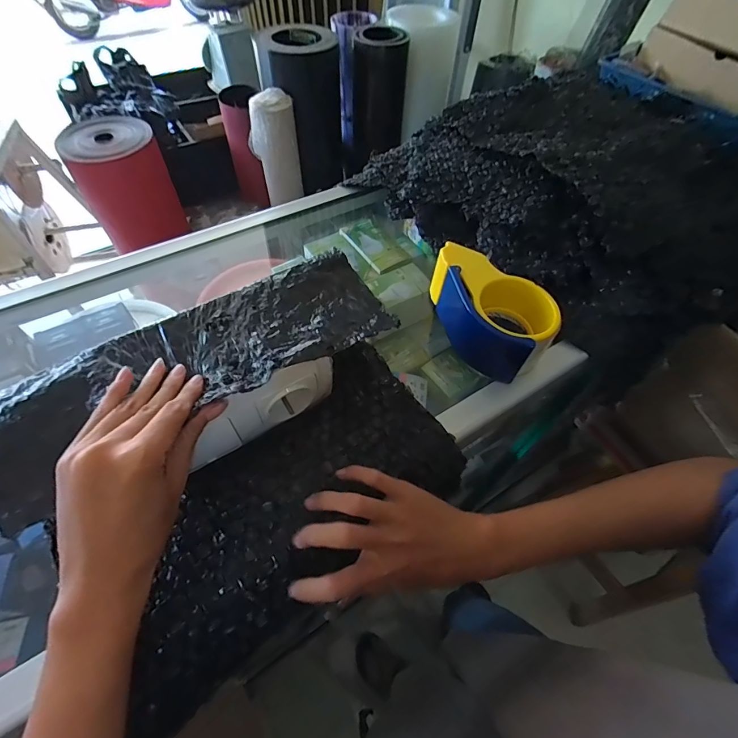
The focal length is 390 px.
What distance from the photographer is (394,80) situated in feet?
4.178

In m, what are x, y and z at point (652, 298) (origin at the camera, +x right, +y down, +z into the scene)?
(0.305, -0.076, 0.419)

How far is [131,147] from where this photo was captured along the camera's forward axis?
1.081m

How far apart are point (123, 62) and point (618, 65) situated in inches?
69.95

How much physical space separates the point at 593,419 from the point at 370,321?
22.89 inches

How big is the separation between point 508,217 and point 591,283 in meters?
0.117

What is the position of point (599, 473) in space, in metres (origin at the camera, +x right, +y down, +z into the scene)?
(0.507, 0.229, 0.857)

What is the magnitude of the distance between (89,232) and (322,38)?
1539mm

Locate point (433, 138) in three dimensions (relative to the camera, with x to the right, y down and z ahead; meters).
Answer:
(0.092, -0.331, 0.558)

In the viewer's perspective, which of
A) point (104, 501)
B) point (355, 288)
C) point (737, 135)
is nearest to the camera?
point (104, 501)

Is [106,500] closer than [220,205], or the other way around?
[106,500]

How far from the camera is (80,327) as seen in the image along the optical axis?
474 millimetres

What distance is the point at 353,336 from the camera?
30.3 cm

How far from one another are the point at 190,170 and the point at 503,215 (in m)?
1.399

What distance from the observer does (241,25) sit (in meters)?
1.379

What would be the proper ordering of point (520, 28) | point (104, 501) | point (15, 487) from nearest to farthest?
point (104, 501)
point (15, 487)
point (520, 28)

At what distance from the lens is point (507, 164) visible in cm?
47.5

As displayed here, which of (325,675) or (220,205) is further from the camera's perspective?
(220,205)

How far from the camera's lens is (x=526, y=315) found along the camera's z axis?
1.266ft

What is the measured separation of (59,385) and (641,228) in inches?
21.58

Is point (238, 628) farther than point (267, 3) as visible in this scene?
No

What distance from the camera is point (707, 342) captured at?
0.463 m

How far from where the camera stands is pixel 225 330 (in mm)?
300
